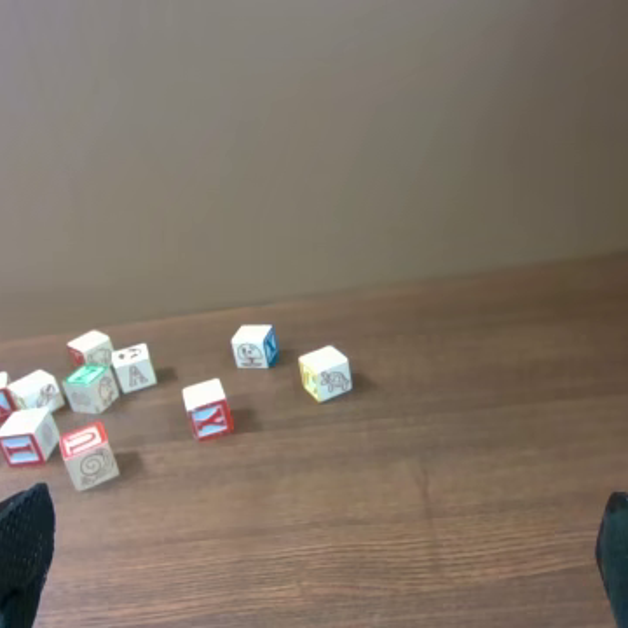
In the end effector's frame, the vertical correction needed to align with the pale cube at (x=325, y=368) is 6.1in down.
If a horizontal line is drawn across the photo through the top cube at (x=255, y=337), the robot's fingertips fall below it.
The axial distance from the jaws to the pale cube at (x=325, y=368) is 12.5in.
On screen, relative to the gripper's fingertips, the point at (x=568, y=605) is lower.
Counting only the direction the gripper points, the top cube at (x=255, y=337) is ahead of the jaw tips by 14.9in.
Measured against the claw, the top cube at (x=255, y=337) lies left.
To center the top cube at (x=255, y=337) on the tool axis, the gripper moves 2.6in left and 6.3in down.
